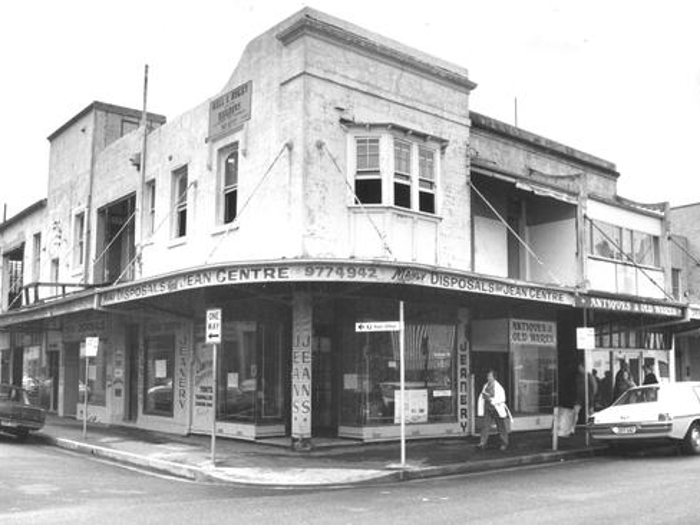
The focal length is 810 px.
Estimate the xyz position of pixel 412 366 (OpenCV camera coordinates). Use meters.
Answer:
(1.40, 2.33, 18.15)

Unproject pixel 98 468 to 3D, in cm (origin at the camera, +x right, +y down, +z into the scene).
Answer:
(-449, 367, 1434)

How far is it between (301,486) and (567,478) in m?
4.21

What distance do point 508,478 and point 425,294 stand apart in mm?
5531

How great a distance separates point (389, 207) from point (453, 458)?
5.12m

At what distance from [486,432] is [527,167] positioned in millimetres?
8729

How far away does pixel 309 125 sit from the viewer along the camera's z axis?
53.0 feet

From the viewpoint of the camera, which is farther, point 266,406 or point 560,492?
point 266,406

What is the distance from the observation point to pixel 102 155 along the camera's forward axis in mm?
24675

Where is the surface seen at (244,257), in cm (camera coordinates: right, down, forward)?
(-223, -11, 1708)

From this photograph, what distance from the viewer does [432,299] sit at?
60.3 ft

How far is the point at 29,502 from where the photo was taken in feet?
33.5

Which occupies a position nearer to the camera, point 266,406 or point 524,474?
point 524,474

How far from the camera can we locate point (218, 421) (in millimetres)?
18490

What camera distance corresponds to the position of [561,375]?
868 inches

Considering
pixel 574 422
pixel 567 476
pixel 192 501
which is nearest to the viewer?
pixel 192 501

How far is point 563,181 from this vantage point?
892 inches

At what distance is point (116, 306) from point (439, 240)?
814 cm

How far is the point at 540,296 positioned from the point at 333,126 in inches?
224

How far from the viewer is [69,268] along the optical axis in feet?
85.3

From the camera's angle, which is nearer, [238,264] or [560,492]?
[560,492]

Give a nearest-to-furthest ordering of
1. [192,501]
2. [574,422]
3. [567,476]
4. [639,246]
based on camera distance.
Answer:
[192,501] < [567,476] < [574,422] < [639,246]

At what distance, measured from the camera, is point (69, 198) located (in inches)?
1046
